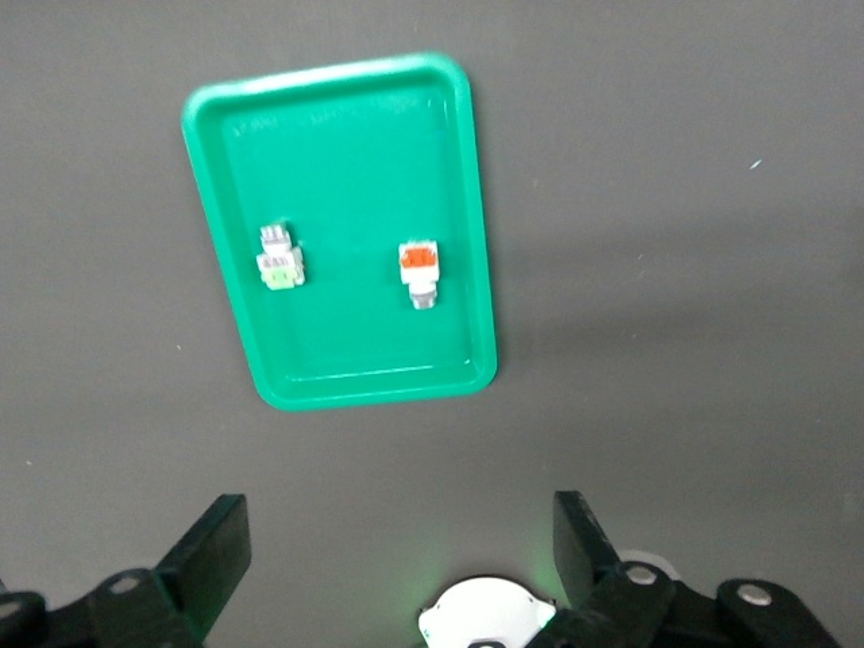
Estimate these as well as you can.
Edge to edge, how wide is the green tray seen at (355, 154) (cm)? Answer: About 26.0 cm
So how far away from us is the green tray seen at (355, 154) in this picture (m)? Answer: About 0.503 m
